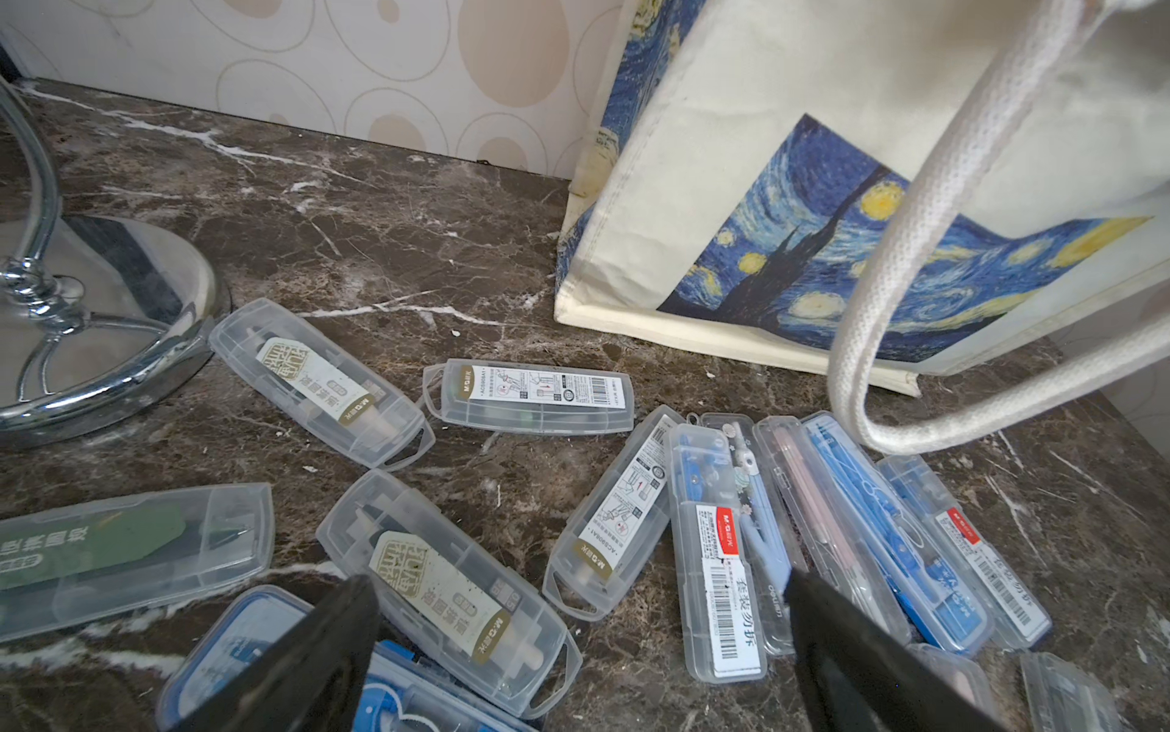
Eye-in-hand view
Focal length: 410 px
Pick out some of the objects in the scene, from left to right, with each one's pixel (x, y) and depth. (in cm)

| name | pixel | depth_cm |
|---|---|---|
| clear plastic case | [335, 397] | 23.0 |
| clear plastic case | [400, 694] | 17.0 |
| clear plastic case | [471, 613] | 18.9 |
| clear plastic case | [507, 397] | 25.8 |
| clear plastic case | [604, 546] | 22.1 |
| clear plastic case | [719, 604] | 21.3 |
| white paper bag | [747, 161] | 20.3 |
| clear plastic case | [773, 548] | 25.2 |
| clear plastic case | [838, 549] | 25.6 |
| clear plastic case | [950, 616] | 25.3 |
| clear plastic case | [1020, 621] | 26.1 |

